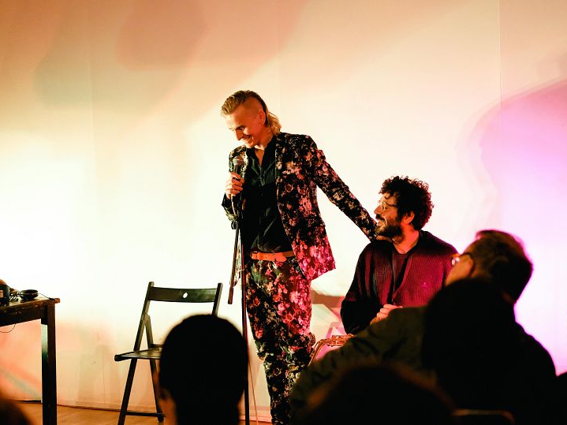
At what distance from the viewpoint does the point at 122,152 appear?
4.11 metres

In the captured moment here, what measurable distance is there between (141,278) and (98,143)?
0.93 metres

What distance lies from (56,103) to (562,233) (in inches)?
127

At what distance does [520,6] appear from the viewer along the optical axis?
3.18 meters

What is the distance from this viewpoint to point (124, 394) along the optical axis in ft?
11.8

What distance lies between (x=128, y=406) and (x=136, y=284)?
0.81m

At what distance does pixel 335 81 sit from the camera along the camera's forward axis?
3573 millimetres

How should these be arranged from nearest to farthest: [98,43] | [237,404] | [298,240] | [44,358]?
[237,404] < [298,240] < [44,358] < [98,43]

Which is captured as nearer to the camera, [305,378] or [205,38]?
[305,378]

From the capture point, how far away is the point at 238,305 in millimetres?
3845

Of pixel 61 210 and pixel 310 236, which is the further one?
pixel 61 210

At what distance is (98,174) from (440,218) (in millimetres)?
2226

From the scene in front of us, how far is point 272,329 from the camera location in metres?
2.99

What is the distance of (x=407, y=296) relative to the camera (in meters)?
2.76

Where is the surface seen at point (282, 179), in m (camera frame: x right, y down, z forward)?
(0.00, -0.15, 2.89)

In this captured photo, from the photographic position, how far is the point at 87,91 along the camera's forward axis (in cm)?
420

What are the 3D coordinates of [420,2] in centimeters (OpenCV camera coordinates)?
(73, -112, 337)

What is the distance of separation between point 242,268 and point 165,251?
1.23 meters

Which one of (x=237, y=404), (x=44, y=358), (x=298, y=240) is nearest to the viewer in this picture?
(x=237, y=404)

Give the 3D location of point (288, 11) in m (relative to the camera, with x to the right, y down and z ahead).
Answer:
(0.03, -1.16, 3.66)

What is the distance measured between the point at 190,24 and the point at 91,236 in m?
1.52

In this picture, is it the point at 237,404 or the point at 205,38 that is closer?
the point at 237,404

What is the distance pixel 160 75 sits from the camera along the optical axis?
13.1 ft
